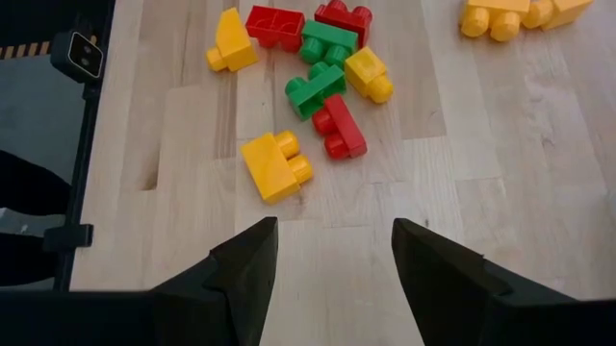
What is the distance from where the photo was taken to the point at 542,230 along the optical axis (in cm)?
29.8

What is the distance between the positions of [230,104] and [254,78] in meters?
0.044

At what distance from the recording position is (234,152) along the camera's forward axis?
0.357 meters

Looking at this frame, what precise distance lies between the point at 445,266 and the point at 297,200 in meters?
0.264

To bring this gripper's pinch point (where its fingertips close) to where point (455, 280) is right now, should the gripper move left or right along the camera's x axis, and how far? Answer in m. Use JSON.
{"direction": "right", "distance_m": 0.022}

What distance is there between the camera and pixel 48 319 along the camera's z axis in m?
0.034

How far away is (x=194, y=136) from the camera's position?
0.368 meters

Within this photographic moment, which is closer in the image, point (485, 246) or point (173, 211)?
point (485, 246)

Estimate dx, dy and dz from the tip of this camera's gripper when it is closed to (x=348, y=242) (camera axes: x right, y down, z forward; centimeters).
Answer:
(2.9, 5.0, 20.6)

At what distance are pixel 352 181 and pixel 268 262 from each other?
0.828 ft

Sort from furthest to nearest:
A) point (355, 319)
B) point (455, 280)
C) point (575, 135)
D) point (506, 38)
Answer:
point (506, 38), point (575, 135), point (355, 319), point (455, 280)

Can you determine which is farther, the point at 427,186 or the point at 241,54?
the point at 241,54

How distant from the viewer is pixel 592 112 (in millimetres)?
323

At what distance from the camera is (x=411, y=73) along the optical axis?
14.17 inches

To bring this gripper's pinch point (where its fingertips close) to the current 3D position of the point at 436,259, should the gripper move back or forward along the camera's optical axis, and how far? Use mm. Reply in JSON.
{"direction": "back", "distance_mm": 32}

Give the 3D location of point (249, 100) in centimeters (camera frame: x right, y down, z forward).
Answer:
(-7.2, -9.0, 37.4)

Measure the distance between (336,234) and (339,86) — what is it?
0.162 metres

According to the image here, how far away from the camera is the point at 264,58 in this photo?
15.28 inches

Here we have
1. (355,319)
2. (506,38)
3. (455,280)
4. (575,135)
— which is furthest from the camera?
(506,38)

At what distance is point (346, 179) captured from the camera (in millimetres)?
334

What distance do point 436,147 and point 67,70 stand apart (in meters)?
0.439

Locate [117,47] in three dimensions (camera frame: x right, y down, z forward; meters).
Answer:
(-0.261, -0.174, 0.420)

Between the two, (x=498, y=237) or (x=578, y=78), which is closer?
(x=498, y=237)

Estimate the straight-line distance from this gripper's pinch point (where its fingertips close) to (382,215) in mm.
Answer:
220

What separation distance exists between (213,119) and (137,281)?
0.646 ft

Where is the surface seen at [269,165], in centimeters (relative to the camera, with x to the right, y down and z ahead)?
(-4.0, -1.0, 31.5)

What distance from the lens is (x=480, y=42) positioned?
0.361 metres
